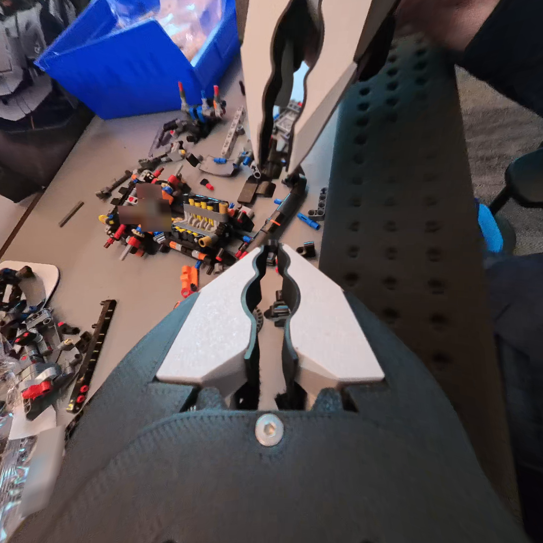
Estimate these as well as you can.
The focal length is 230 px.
1. is the surface at (465, 157) closer than 9 centimeters to the camera
Answer yes or no.
No.
2. Can you tell if the surface at (189, 231) is closer to the camera than the surface at (418, 188)? Answer yes or no.
No.
3. How far into the scene is the long holed black beam at (94, 346), counting from the camera? No need to be exact.
Its depth is about 22 centimeters.
4. What distance is the surface at (47, 14) from the camera at? No need to be exact.
Estimated at 39 centimeters.
5. Which is further into the scene, the surface at (289, 366) or the small black connector at (271, 244)?
It's the small black connector at (271, 244).
6. Is the surface at (441, 334) more than 5 centimeters from where the picture was taken? Answer yes or no.
Yes.
7. What distance is there between the small black connector at (271, 244) and the long holed black beam at (94, 346)? No need to be exact.
About 21 centimeters, straight-line.
